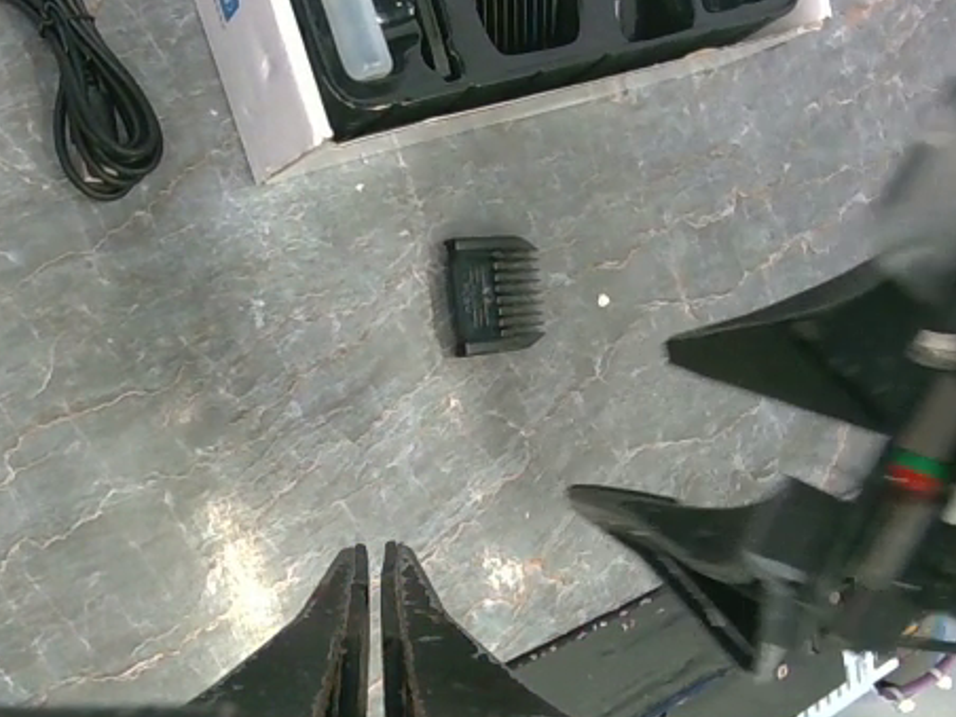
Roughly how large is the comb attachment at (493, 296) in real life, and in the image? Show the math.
Actual size ≈ 4.9 cm
Endpoints: (489, 237), (497, 351)
Size in the image = √((497 − 489)² + (351 − 237)²) = 114 px
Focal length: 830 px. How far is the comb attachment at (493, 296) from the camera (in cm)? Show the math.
Distance = focal length × actual size / size in the image = 830 × 4.9 / 114 = 35.7 cm
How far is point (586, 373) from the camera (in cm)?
39.6
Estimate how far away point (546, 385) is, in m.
0.384
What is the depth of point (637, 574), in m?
0.420
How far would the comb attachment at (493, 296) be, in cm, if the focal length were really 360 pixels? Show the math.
Distance = focal length × actual size / size in the image = 360 × 4.9 / 114 = 15.5 cm
